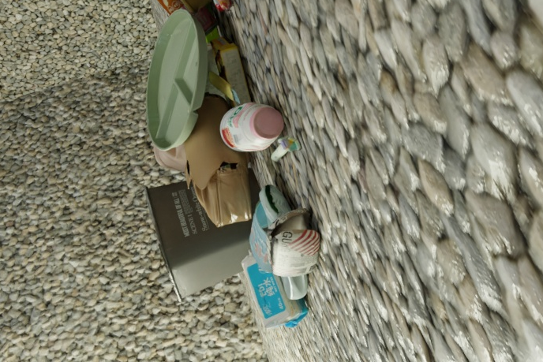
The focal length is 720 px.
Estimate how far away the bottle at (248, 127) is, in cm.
97.7
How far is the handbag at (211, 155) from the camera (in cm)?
114.5
